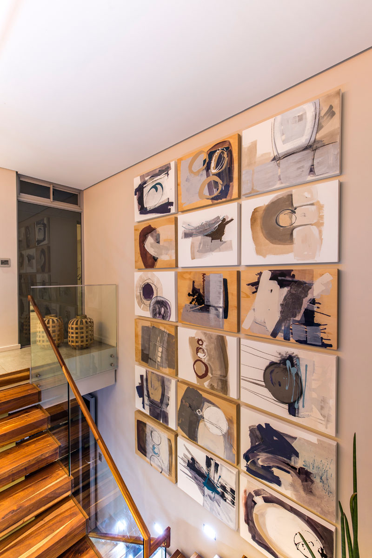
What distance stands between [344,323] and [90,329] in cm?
241

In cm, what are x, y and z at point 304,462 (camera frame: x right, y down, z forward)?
(71, 110, 155)

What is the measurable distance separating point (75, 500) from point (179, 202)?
2.62m

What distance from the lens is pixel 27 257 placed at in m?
3.20

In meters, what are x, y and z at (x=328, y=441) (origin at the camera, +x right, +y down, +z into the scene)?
(0.80, 0.92, 1.47)

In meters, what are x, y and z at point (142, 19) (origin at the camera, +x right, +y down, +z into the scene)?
(-0.20, -1.21, 1.21)

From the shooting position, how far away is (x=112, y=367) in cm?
297

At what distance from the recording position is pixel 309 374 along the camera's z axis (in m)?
1.52

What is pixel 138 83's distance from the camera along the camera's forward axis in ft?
5.30

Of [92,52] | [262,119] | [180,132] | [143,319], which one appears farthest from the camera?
[143,319]

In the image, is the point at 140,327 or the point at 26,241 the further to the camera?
the point at 26,241

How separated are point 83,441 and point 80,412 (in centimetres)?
24

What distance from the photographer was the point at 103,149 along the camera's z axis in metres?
2.48

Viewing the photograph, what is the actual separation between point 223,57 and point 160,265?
60.7 inches

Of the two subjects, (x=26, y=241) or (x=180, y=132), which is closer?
(x=180, y=132)

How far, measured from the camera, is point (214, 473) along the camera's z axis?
6.63ft

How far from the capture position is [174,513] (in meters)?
2.41

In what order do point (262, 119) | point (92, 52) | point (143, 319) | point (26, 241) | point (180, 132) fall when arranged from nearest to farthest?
point (92, 52)
point (262, 119)
point (180, 132)
point (143, 319)
point (26, 241)

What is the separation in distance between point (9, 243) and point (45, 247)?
1.29 feet

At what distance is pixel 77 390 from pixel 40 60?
226 cm

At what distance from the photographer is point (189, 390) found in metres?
2.18

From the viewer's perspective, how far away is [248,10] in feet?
3.80
